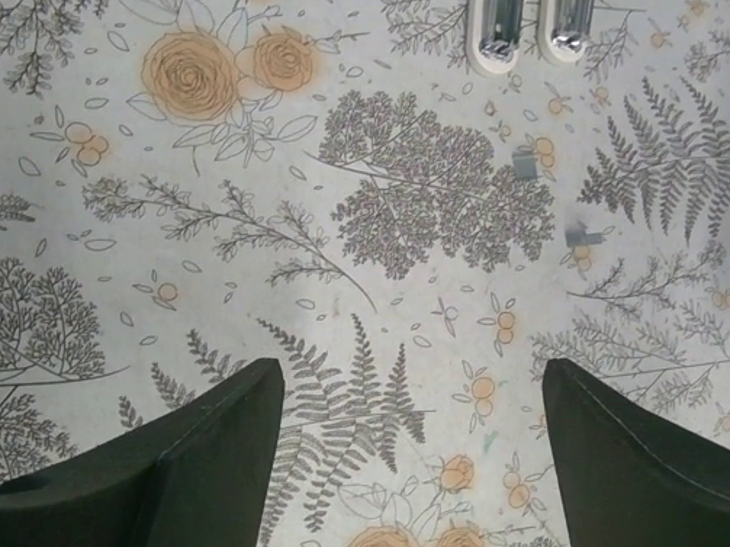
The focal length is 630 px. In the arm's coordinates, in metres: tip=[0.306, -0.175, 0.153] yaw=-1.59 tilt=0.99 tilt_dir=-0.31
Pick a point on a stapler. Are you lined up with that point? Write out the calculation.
Stapler: pixel (508, 6)
Going straight down, the gripper lands at: (290, 342)
Gap right in the picture ≈ 0.101 m
Gap up in the picture ≈ 0.167 m
Picture right, in the arm's axes = (cos(yaw), sin(yaw)) = (cos(-1.59), sin(-1.59)) = (-0.019, -1.000)
Picture up, in the arm's axes = (-sin(yaw), cos(yaw)) = (1.000, -0.019)
Move = gap right × picture right + gap up × picture up = 0.101 × (-0.019, -1.000) + 0.167 × (1.000, -0.019) = (0.165, -0.104) m
Goal = tip + move = (0.306, -0.175) + (0.165, -0.104) = (0.471, -0.279) m
Distance to move = √(0.165² + (-0.104)²) = 0.195 m
Lined up (within 0.02 m)? 0.195 ≥ 0.02, so no
